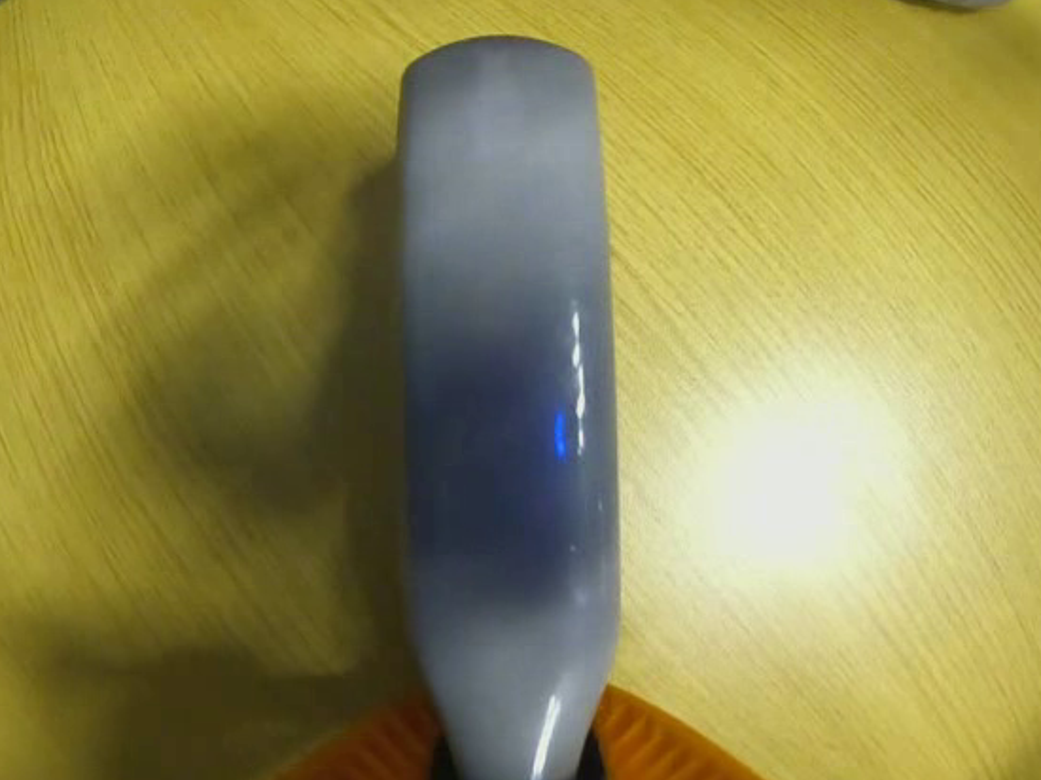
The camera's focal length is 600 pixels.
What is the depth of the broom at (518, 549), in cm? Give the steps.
True size ≈ 3.6 cm
Edge pixels: (403, 551), (619, 548)
Size in the image = √((619 - 403)² + (551 - 548)²) = 216 px
Distance from the camera = focal length × true size / size in the image = 600 × 3.6 / 216 = 10.0 cm
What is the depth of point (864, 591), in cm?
13.6
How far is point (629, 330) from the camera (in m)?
0.139
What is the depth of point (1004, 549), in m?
0.139
